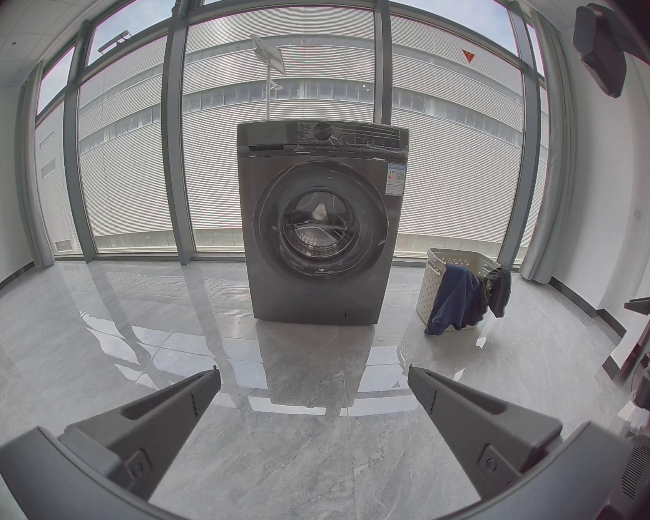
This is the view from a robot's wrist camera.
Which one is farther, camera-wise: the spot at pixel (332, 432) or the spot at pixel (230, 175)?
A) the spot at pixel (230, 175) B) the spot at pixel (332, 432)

A)

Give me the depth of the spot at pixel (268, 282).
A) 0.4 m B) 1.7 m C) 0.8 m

C)

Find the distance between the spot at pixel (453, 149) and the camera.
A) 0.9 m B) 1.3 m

B)

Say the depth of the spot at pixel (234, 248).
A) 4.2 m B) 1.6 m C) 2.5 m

B)

